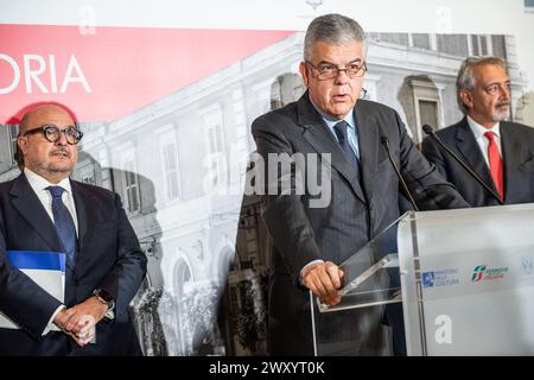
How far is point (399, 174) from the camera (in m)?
2.804
